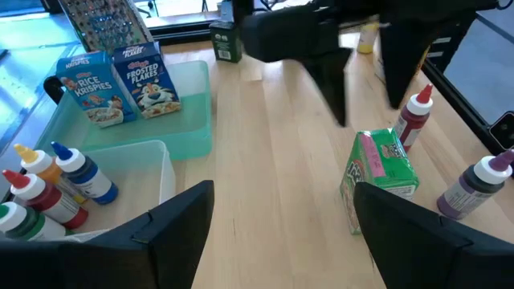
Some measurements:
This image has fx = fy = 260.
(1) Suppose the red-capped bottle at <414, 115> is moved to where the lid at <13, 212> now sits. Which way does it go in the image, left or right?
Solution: left
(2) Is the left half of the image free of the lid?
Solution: no
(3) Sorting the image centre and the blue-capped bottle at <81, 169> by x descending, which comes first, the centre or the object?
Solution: the centre
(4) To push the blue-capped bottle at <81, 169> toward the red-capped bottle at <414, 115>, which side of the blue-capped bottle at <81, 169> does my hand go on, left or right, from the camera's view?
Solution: left
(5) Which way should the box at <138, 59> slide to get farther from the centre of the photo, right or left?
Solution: left
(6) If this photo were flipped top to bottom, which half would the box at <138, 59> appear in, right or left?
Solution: left
